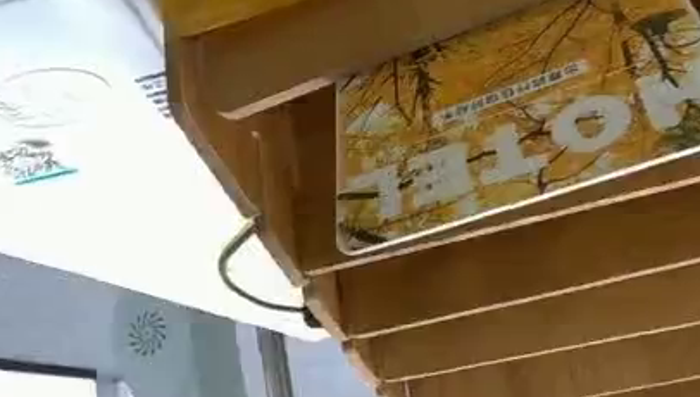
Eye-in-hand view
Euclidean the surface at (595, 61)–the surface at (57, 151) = 6 inches
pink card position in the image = not visible
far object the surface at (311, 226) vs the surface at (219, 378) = the surface at (219, 378)
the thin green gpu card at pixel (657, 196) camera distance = no thin green gpu card in view
